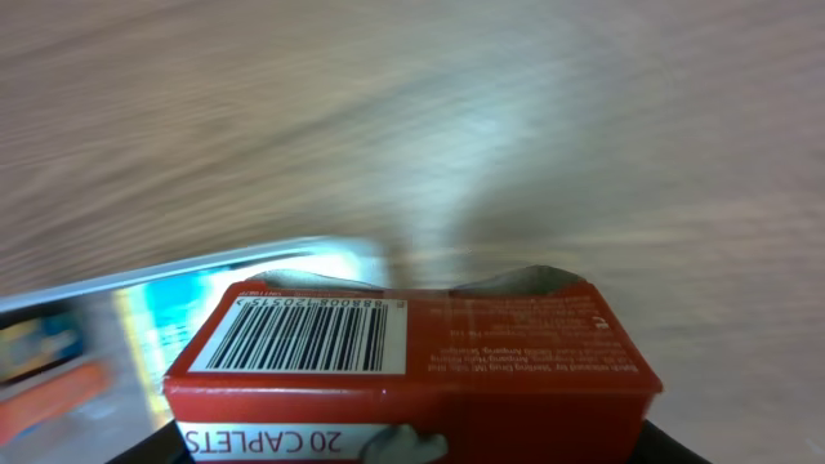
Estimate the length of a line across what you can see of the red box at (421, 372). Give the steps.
Physical span ≈ 7.0 cm
Opposite edges: (169, 372), (651, 372)
Apparent span = 651 - 169 = 482 px
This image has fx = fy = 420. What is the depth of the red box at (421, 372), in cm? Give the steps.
Distance = focal length × physical span / apparent span = 420 × 7.0 / 482 = 6.1 cm
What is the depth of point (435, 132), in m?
0.282
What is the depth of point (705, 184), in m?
0.255
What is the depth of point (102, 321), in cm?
34.8
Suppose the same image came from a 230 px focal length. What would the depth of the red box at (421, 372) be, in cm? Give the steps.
Distance = focal length × physical span / apparent span = 230 × 7.0 / 482 = 3.3 cm
